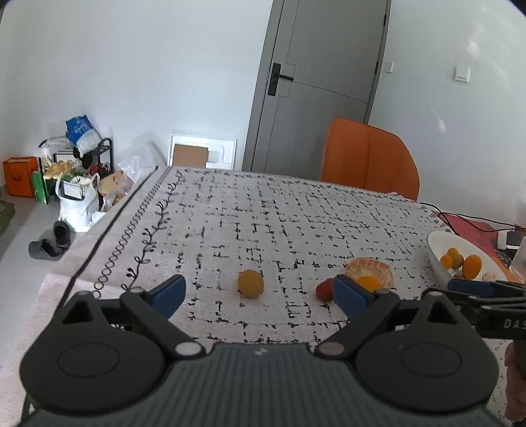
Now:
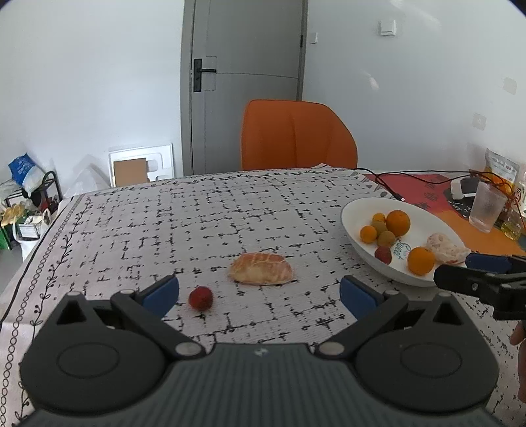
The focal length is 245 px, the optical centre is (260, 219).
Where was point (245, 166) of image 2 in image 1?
[324, 177]
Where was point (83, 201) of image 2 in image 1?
[172, 174]
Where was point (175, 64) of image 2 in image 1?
[254, 64]
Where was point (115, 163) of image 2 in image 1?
[176, 145]
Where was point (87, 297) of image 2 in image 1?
[202, 271]
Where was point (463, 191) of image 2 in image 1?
[507, 243]
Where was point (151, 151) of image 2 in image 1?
[214, 142]
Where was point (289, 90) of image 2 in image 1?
[357, 113]
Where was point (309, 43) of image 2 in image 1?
[384, 71]
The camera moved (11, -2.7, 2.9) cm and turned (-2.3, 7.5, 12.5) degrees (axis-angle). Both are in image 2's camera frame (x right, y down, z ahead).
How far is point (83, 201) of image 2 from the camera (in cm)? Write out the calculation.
Same point in image 1: (172, 174)
Lens distortion: too large to triangulate
Depth by eye ~ 39.9 cm
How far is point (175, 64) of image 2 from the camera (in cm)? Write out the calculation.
Same point in image 1: (254, 64)
Lens distortion: too large to triangulate
Depth by eye ~ 129.9 cm
